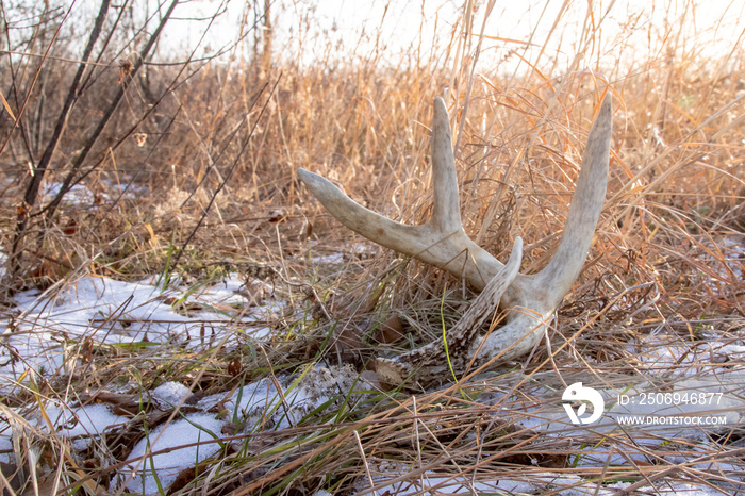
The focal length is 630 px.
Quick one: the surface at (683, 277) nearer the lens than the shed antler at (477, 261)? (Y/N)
N

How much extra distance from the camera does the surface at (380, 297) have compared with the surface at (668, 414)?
19.6 centimeters

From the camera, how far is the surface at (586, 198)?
62.7 centimeters

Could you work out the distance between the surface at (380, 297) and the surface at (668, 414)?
31.6 centimeters

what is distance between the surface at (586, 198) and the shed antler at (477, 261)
12.4 centimeters

